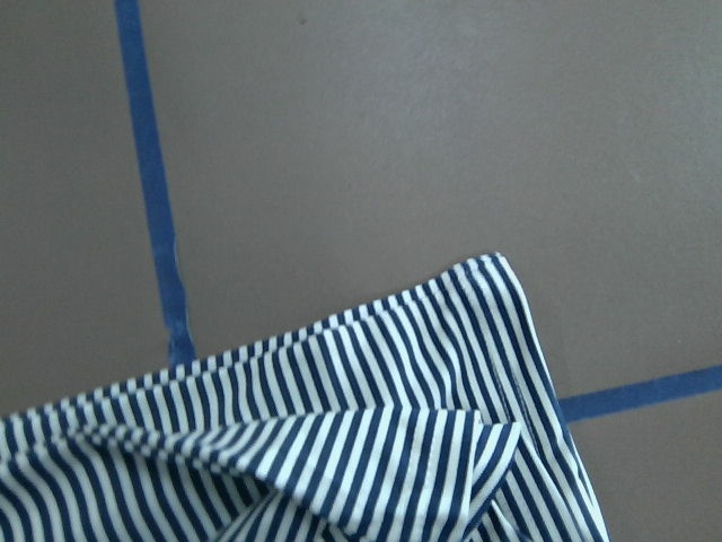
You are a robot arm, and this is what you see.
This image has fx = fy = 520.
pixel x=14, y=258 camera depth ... 201 millimetres
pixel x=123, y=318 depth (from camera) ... 200 millimetres
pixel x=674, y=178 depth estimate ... 229 millimetres
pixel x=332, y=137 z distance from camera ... 220 millimetres
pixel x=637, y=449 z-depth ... 208 millimetres
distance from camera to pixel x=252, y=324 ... 203 millimetres
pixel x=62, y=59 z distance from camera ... 217 millimetres
